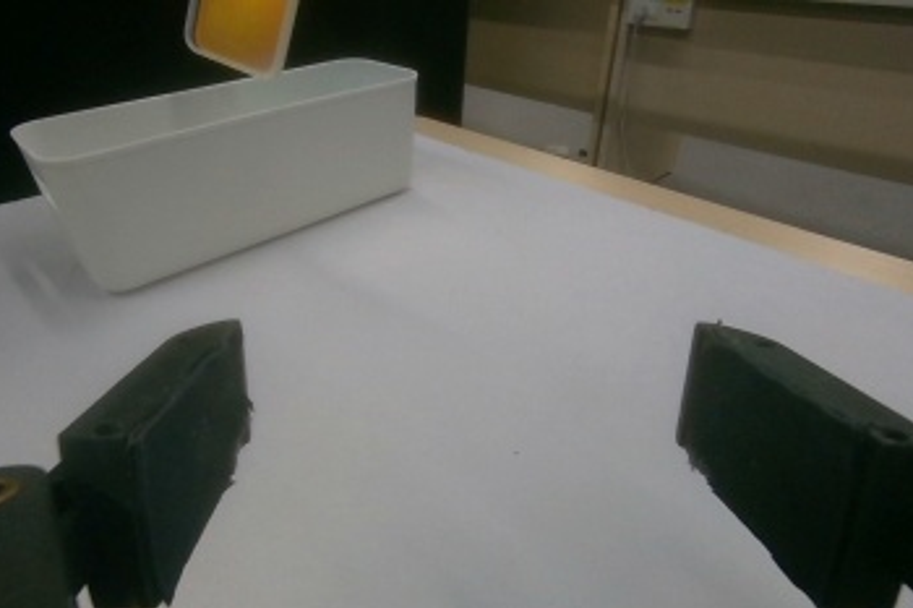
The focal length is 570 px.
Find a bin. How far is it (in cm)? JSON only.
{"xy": [217, 163], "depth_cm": 36.6}
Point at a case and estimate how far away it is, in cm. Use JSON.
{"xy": [241, 32], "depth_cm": 37.2}
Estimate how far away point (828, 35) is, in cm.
126.9
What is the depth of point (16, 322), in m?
0.352
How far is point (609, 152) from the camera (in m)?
1.832
